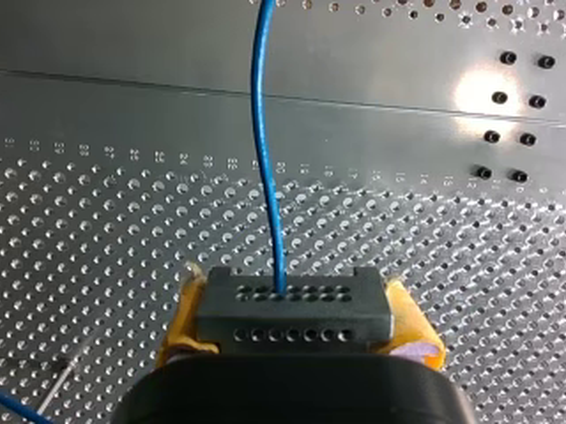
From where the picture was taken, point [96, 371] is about 49.4 cm away.
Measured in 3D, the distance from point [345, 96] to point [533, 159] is 16.3 cm.
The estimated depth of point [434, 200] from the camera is 44.9 cm.
